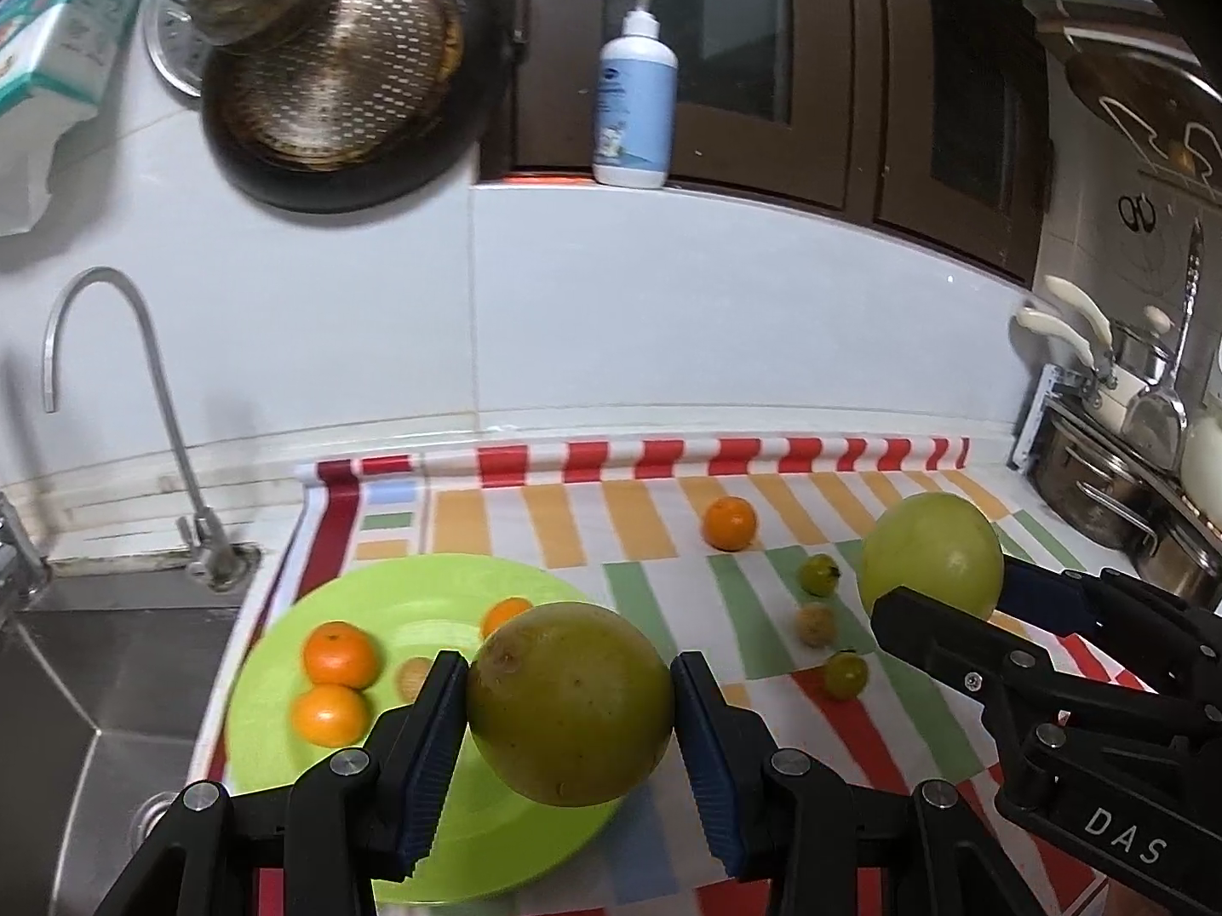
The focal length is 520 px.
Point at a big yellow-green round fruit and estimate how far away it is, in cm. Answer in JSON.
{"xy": [572, 717], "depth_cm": 9.4}
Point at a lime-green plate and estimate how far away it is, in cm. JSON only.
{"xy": [404, 589], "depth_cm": 31.8}
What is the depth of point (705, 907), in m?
0.177
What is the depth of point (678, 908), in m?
0.178
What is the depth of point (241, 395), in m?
0.368
